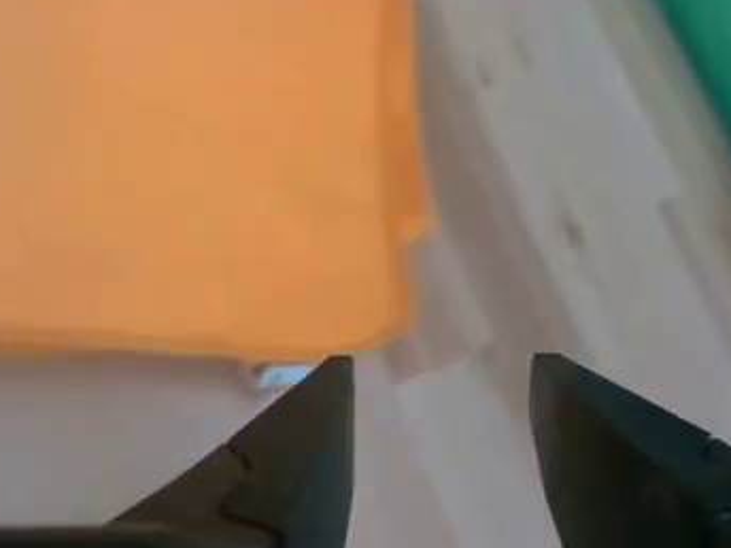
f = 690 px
Q: Next, the distance between pixel x=710, y=355 and pixel x=472, y=417. Answer in inches.
A: About 4.8in
Q: distance from camera to pixel x=362, y=160? Answer in inches.
A: About 9.9in
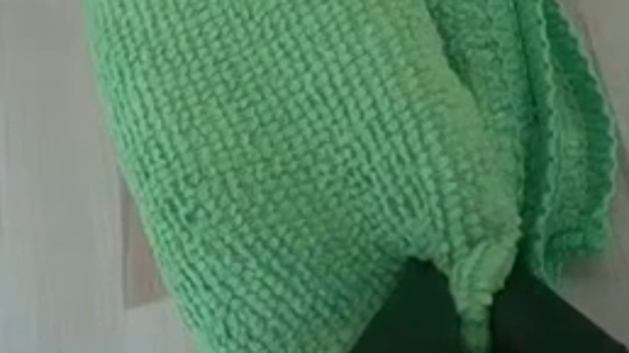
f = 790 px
Q: Next, the distance between pixel x=218, y=307 and pixel x=157, y=3. Answer in inches.
A: About 1.8in
Q: distance from camera to pixel x=157, y=3? Answer in inches.
A: About 4.7in
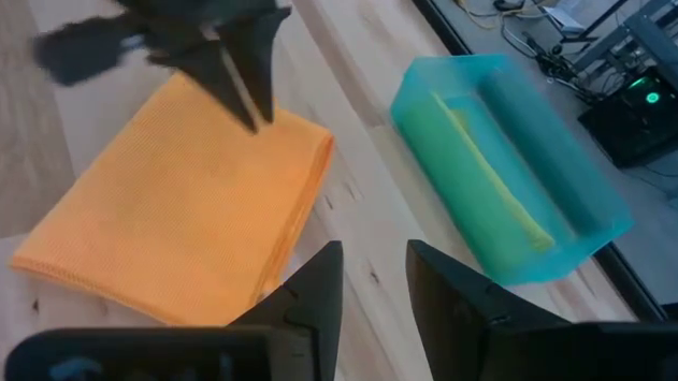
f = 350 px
Q: Next, the distance between pixel x=179, y=37 and pixel x=600, y=123. Answer in inches.
A: About 109.8in
Q: distance from camera to pixel x=552, y=346? Answer in inches.
A: About 1.7in
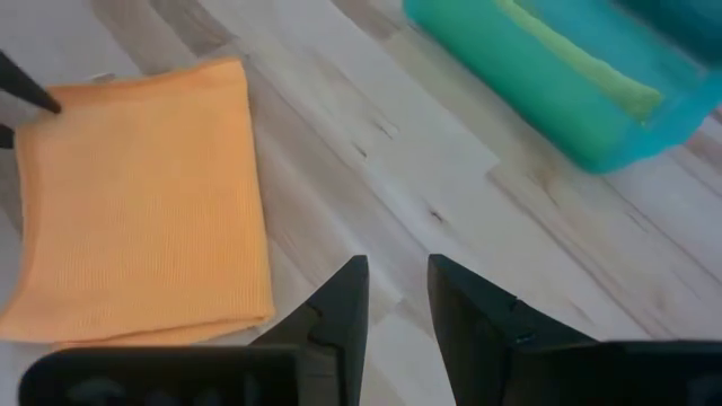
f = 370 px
Q: Next, the distance between pixel x=370, y=25 and pixel x=214, y=29. Answer in inches.
A: About 5.5in
Q: distance from camera to pixel x=370, y=25? Answer in inches.
A: About 13.1in
